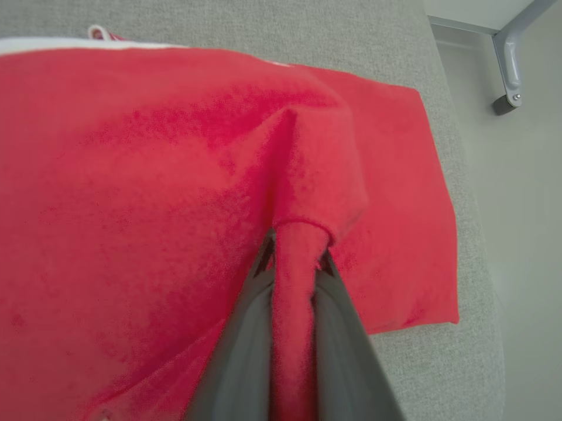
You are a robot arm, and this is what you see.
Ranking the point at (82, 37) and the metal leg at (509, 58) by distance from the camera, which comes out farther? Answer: metal leg at (509, 58)
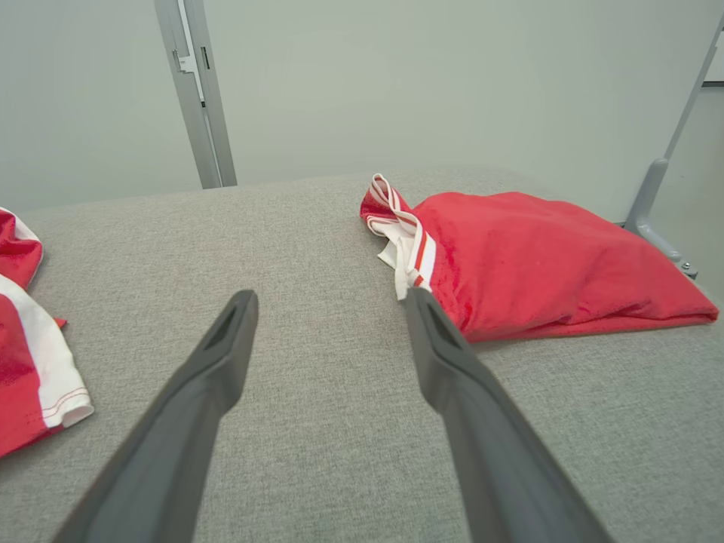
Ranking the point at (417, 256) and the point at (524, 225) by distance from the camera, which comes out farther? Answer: point at (524, 225)
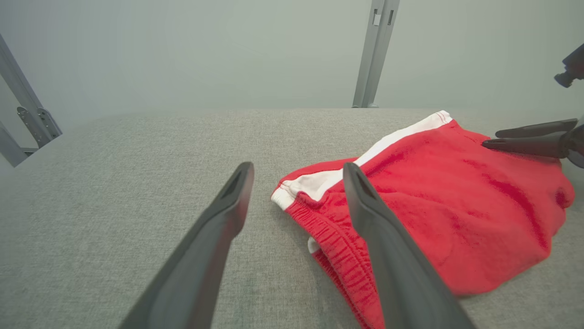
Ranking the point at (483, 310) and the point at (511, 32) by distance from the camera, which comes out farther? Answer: point at (511, 32)
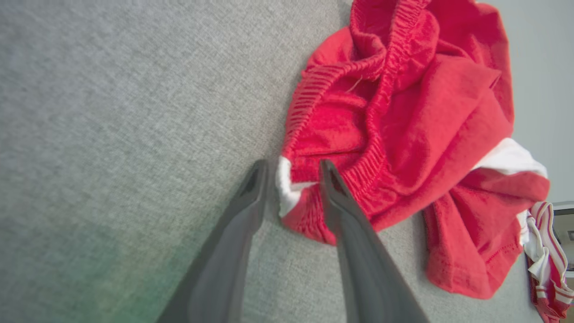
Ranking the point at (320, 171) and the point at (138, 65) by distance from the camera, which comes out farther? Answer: point at (320, 171)
